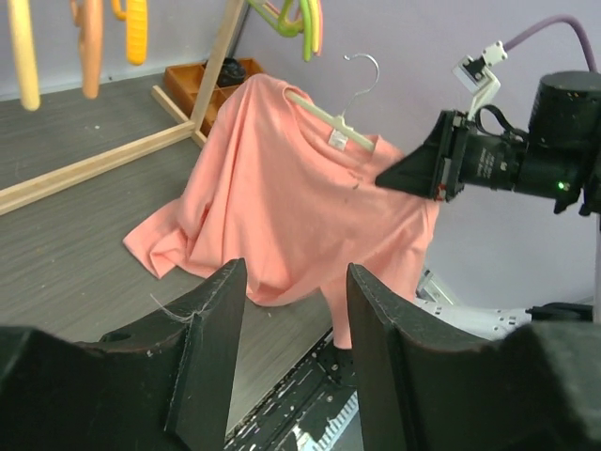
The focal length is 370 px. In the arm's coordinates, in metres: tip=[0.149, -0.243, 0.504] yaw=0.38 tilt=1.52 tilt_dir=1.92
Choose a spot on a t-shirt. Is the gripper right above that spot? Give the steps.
T-shirt: pixel (283, 201)
Spot straight below the gripper: (149, 427)
Gap right in the image ≈ 0.106 m
Gap up in the image ≈ 0.290 m
Image right, in the arm's axes = (cos(yaw), sin(yaw)) = (cos(0.38), sin(0.38)) = (0.929, 0.371)
Image up, in the arm's axes = (-sin(yaw), cos(yaw)) = (-0.371, 0.929)
Move = gap right × image right + gap up × image up = 0.106 × (0.929, 0.371) + 0.290 × (-0.371, 0.929) = (-0.009, 0.309) m
Goal = tip + move = (0.149, -0.243) + (-0.009, 0.309) = (0.140, 0.066) m
Length of the move = √((-0.009)² + 0.309²) = 0.309 m
Lined up (within 0.02 m)? 0.309 ≥ 0.02, so no
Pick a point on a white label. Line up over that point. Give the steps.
White label: pixel (336, 140)
Spot straight below the gripper: (149, 427)
Gap right in the image ≈ 0.130 m
Gap up in the image ≈ 0.310 m
Image right, in the arm's axes = (cos(yaw), sin(yaw)) = (cos(0.38), sin(0.38)) = (0.929, 0.371)
Image up, in the arm's axes = (-sin(yaw), cos(yaw)) = (-0.371, 0.929)
Move = gap right × image right + gap up × image up = 0.130 × (0.929, 0.371) + 0.310 × (-0.371, 0.929) = (0.006, 0.336) m
Goal = tip + move = (0.149, -0.243) + (0.006, 0.336) = (0.155, 0.093) m
Length of the move = √(0.006² + 0.336²) = 0.336 m
Already lined up (within 0.02 m)? 0.336 ≥ 0.02, so no
